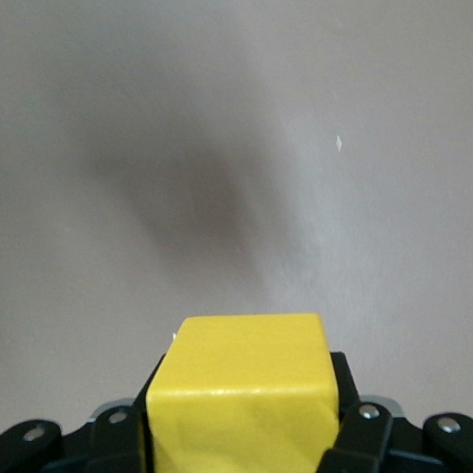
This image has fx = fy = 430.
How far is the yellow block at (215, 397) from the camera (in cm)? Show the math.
Physical size ~ 4.9 cm
Edge pixels: (147, 397), (337, 397)
Size in pixels = 337 - 147 = 190 px
Depth = focal length * physical size / size in pixels = 430 * 4.9 / 190 = 11.1 cm
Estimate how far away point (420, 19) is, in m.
0.281
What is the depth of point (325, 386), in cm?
11.0
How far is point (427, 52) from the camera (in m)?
0.283
